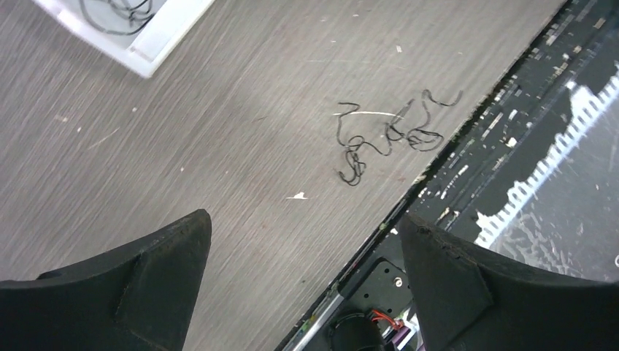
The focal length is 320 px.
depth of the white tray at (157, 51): 0.268 meters
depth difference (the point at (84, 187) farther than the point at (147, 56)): 0.052 meters
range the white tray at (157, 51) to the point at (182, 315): 0.235 meters
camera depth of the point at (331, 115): 0.339 meters
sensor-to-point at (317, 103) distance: 0.334 meters
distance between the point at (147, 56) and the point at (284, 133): 0.143 meters
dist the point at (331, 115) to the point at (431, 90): 0.117 meters
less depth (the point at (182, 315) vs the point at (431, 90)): The point at (182, 315)
